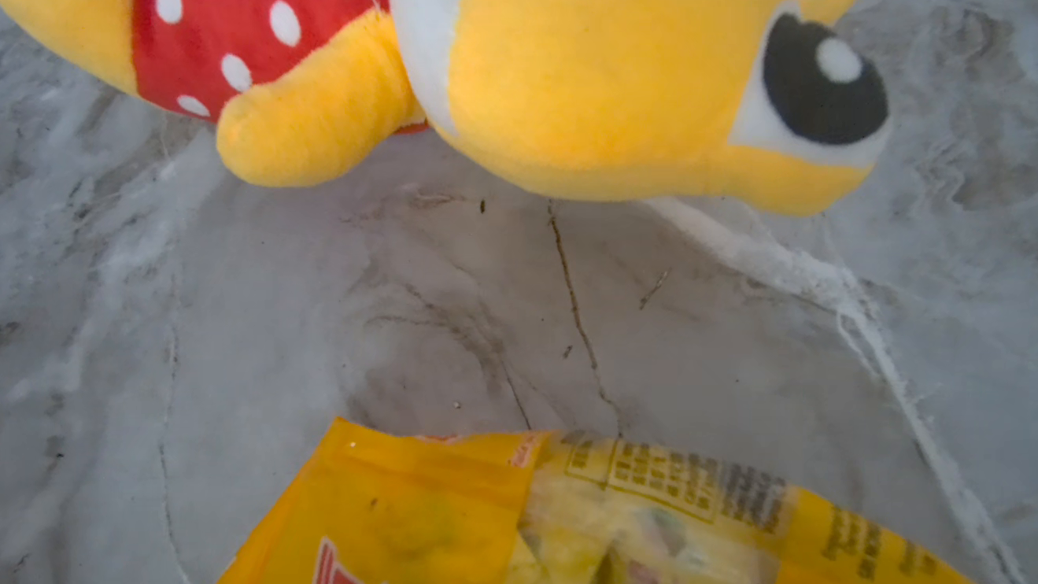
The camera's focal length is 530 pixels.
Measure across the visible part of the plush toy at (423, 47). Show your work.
Physical size ≈ 18.2 cm
Edge pixels: (49, 47), (850, 47)
Size in pixels = 850 − 49 = 801 px
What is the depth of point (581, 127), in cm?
10.3
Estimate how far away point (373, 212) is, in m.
0.174
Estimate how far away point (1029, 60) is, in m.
0.164
